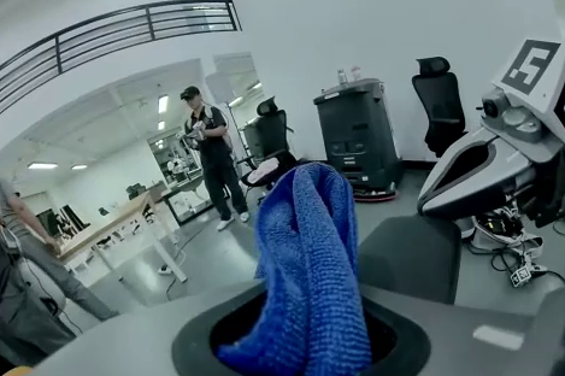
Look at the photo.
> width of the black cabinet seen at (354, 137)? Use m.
The physical width of the black cabinet seen at (354, 137) comes out to 0.616m.
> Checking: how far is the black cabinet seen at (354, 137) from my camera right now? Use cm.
The black cabinet seen at (354, 137) lies at roughly 146.5cm from the camera.
